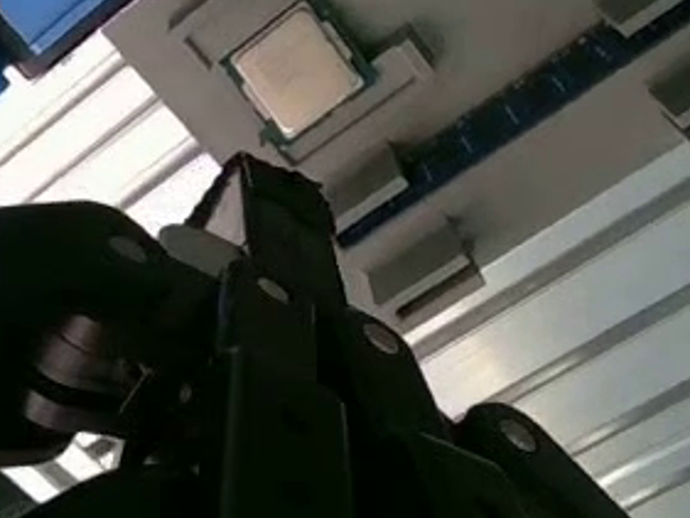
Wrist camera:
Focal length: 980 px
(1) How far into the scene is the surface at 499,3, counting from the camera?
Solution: 31 cm
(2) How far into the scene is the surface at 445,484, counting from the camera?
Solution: 10 cm
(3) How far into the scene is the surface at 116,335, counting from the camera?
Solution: 11 cm
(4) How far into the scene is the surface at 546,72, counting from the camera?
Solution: 32 cm
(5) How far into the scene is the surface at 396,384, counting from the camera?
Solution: 12 cm
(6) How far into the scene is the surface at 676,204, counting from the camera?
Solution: 36 cm
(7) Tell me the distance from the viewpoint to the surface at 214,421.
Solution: 10 cm
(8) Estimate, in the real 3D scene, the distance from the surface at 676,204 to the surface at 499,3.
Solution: 10 cm
